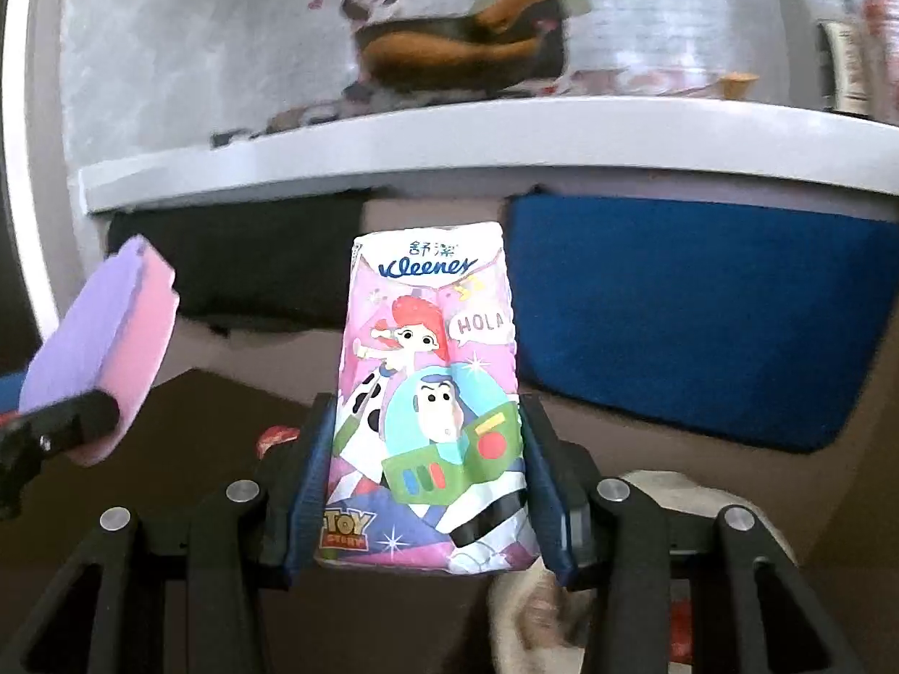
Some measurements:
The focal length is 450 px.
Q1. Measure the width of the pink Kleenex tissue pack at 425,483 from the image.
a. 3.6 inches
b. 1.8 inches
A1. b

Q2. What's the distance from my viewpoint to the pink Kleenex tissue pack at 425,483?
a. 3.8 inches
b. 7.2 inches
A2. a

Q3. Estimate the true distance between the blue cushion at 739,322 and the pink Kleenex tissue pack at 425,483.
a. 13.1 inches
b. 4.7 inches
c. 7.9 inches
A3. a

